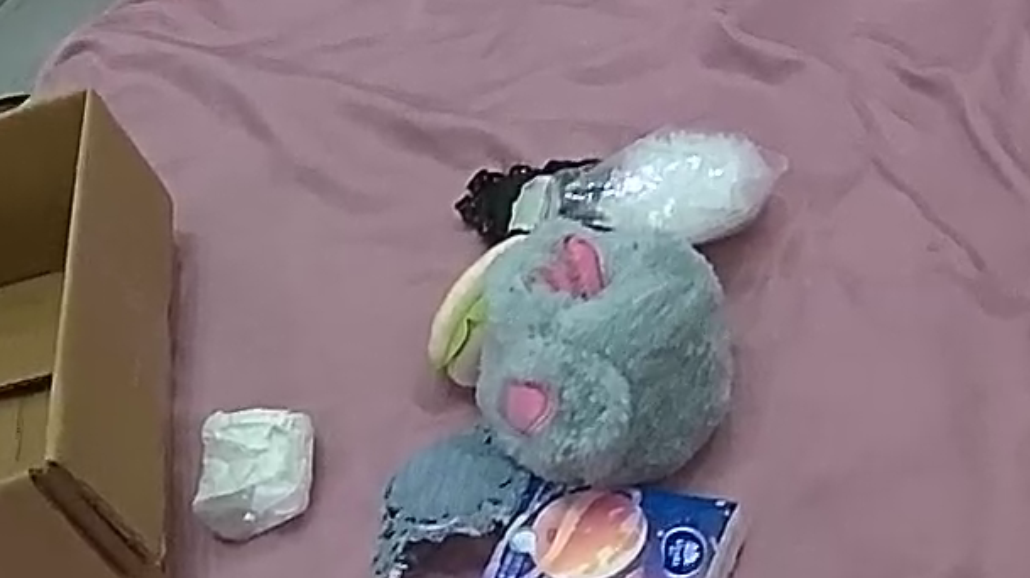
Query: If this image were projected onto a thin screen and watched from behind the screen, would the white wad located at [256, 474] appear to the left or right of the grey plush toy located at [602, 364]?
Result: right
Query: After a quarter turn clockwise of the image, which of the grey plush toy located at [602, 364] or the white wad located at [256, 474] lies closer to the right edge?
Result: the grey plush toy
Query: If the grey plush toy located at [602, 364] is nudged a bit to the left in the camera view, does the horizontal gap between it and the white wad located at [256, 474] shrink?
Result: yes
Query: A graduated filter darkens the photo progressively toward its top edge. Which of the white wad located at [256, 474] or the grey plush toy located at [602, 364] gets darkened more?
Result: the grey plush toy
